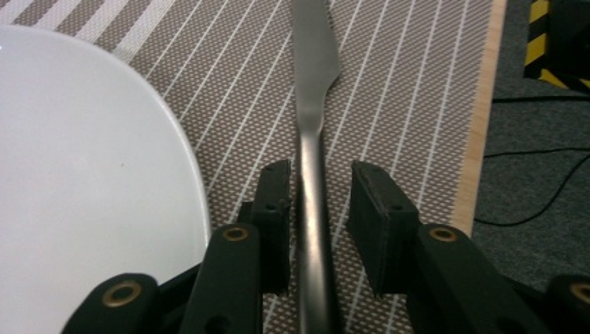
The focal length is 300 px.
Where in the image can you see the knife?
(313, 139)

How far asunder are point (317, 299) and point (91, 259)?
78mm

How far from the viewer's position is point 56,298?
0.099 metres

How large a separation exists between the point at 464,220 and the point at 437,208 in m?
0.011

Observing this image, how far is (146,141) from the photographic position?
0.356 feet

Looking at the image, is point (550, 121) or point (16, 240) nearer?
point (16, 240)

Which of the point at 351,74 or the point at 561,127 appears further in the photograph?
the point at 561,127

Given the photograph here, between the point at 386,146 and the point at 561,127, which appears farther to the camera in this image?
the point at 561,127

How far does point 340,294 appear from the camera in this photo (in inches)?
4.07

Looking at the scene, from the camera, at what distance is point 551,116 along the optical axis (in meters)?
0.812

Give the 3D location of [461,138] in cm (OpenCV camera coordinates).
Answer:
(7.0, -1.2, 12.5)

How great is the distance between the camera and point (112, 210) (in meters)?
0.107

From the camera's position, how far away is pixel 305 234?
0.093m

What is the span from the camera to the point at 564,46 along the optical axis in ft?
2.857

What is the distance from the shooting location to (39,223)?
10.7cm

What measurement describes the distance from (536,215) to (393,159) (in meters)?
0.815

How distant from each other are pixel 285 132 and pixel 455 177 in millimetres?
70

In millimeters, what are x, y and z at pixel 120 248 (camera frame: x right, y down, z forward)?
(-59, 28, 102)

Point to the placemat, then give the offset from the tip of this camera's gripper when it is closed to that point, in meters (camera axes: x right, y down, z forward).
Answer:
(419, 84), offset (0.048, -0.046, 0.023)
